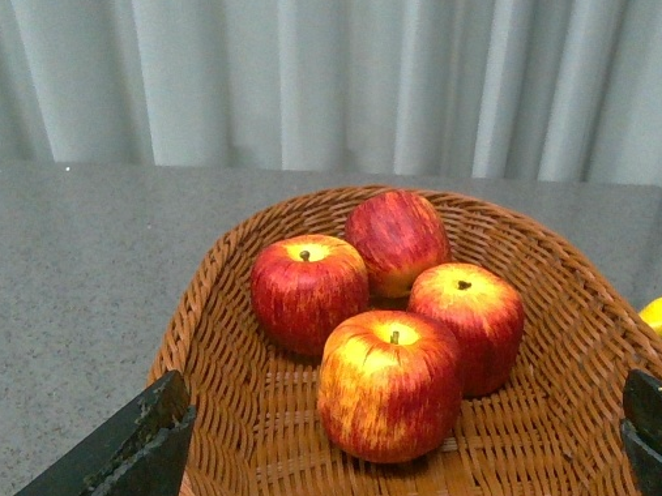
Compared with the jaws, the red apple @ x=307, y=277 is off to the left.
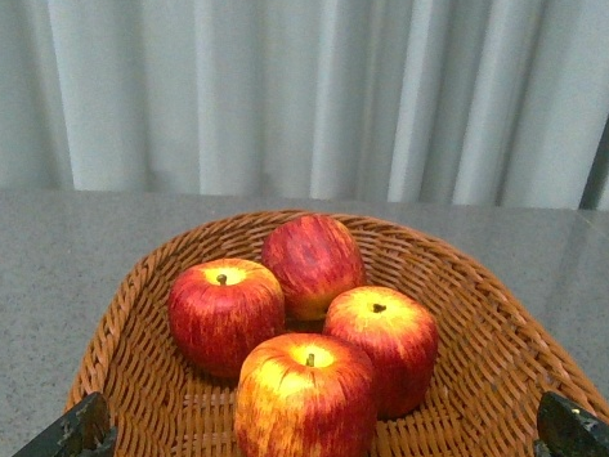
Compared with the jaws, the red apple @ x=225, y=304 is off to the left.
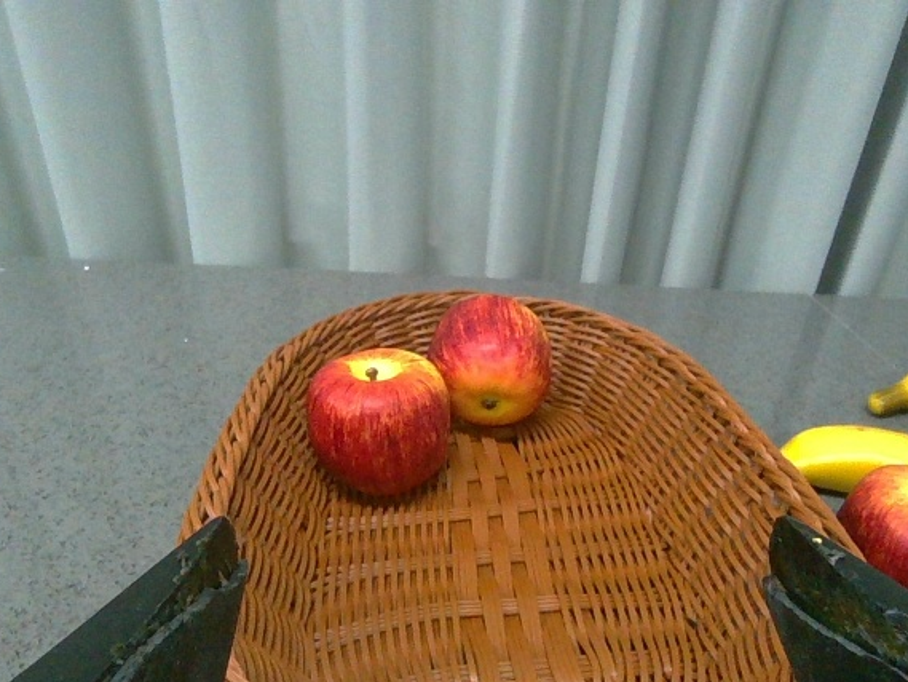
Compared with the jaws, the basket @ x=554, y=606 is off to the right.
